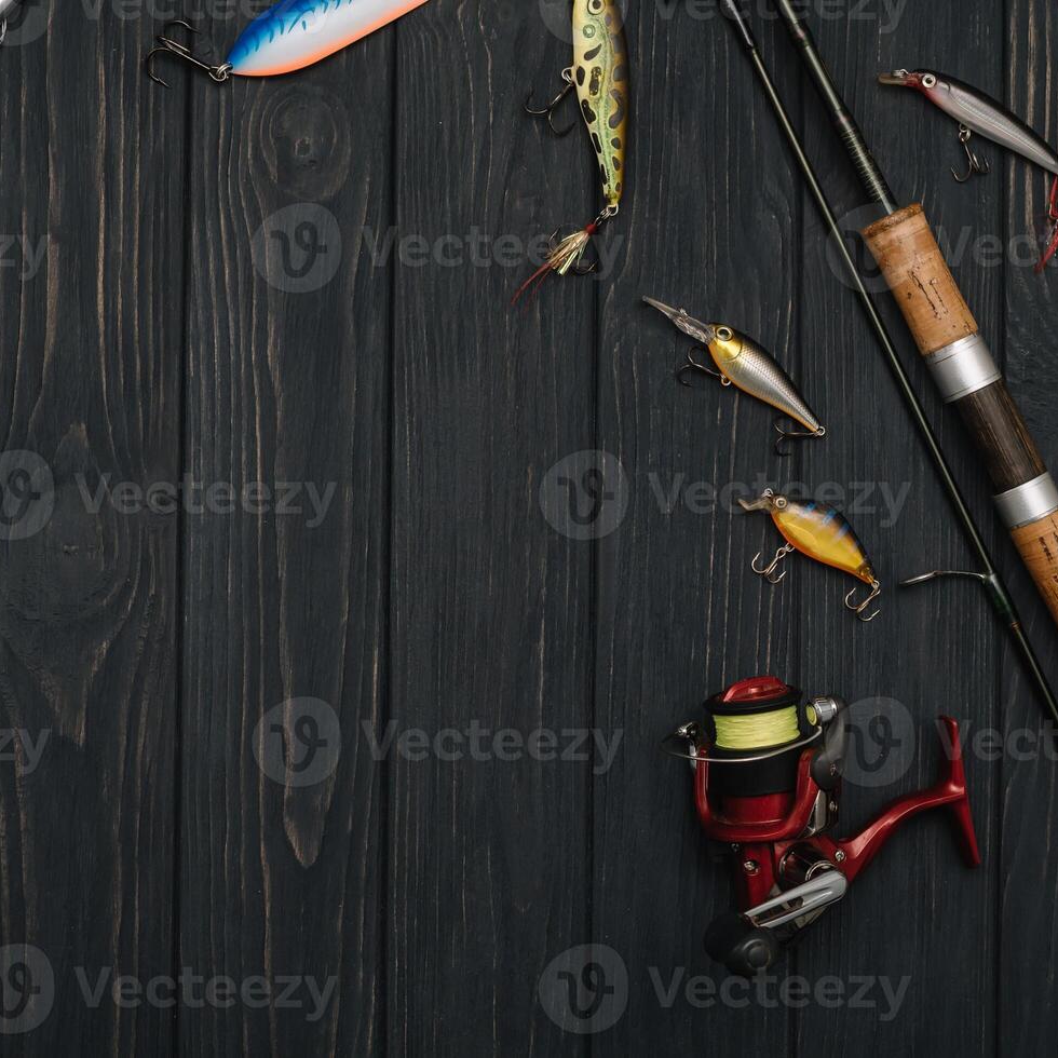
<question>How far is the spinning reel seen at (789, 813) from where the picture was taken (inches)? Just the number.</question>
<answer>31.1</answer>
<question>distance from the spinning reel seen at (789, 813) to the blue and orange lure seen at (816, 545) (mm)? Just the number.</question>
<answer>121</answer>
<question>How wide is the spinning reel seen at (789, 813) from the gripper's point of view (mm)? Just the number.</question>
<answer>118</answer>
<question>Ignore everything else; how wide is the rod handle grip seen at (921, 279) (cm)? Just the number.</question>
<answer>2.6</answer>
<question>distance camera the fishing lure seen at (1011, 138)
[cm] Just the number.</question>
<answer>82.7</answer>
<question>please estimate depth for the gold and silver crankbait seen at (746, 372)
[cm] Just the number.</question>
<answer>82.4</answer>
